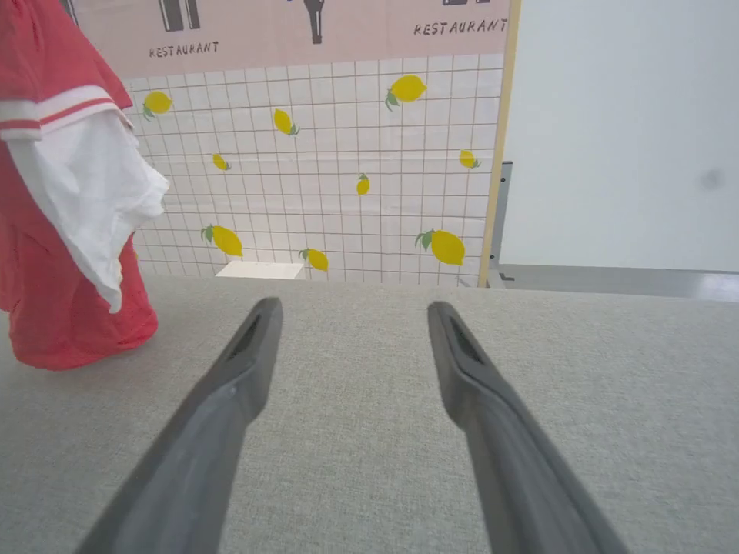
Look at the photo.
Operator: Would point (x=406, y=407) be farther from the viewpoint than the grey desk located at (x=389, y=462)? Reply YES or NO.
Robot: YES
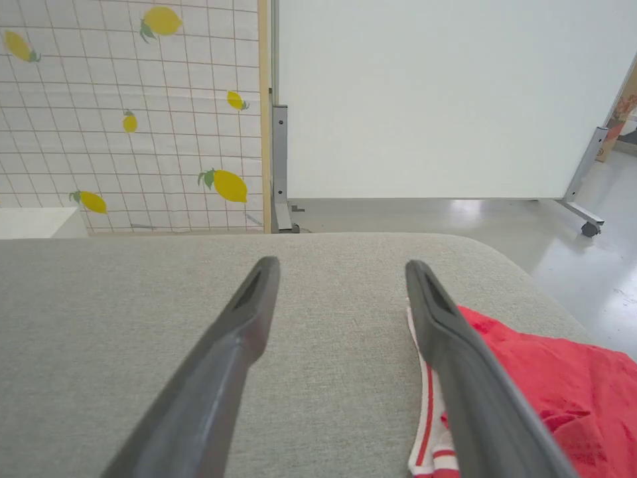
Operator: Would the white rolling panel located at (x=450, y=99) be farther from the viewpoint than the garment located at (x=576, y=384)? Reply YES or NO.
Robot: YES
